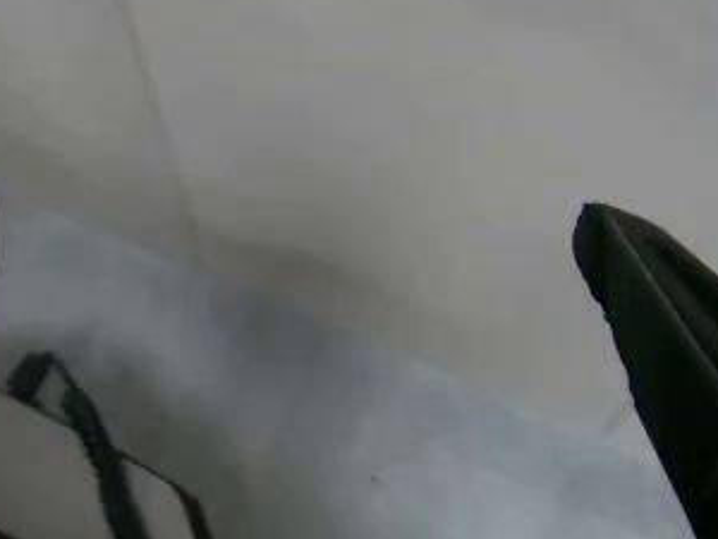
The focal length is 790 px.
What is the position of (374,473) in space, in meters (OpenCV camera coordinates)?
(0.012, 0.206, 0.809)

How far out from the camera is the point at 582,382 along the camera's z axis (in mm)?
620

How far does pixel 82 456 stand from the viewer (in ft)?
1.899

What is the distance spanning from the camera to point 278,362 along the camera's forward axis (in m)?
0.851

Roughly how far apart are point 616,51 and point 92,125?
39.2cm

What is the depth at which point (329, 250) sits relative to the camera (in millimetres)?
606

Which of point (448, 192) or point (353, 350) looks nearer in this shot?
point (448, 192)

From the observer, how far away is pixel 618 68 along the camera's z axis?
353 millimetres

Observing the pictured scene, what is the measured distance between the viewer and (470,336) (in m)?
0.635

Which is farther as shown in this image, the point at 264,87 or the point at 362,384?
the point at 362,384

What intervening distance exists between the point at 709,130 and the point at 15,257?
2.525ft

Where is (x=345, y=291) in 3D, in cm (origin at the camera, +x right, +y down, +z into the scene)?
(-1.3, 1.8, 65.4)

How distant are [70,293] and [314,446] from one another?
1.084ft

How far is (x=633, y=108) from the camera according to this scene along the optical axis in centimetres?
37.1

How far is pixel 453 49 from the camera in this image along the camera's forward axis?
0.378 metres

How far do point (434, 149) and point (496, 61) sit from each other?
0.271 ft

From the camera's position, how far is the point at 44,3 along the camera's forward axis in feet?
1.533

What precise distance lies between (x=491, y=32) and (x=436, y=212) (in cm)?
15.8

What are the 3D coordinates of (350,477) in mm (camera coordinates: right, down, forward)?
(-12, 211, 807)

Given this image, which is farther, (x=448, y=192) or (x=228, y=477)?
(x=228, y=477)

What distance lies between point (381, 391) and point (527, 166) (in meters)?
0.453
